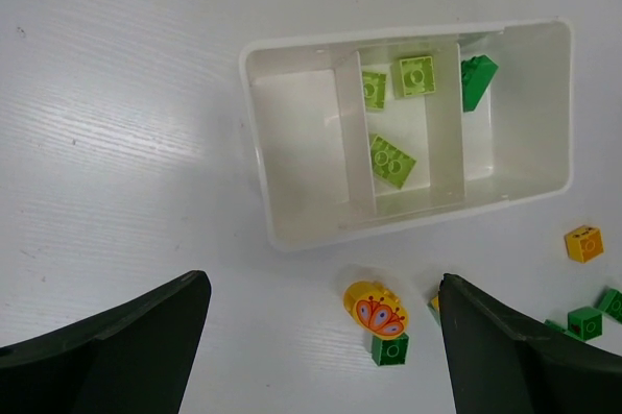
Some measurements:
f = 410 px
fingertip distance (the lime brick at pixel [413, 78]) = 28.2cm.
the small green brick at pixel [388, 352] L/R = Right.
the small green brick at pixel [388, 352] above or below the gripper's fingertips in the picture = Below.
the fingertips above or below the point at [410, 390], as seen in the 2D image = Above.
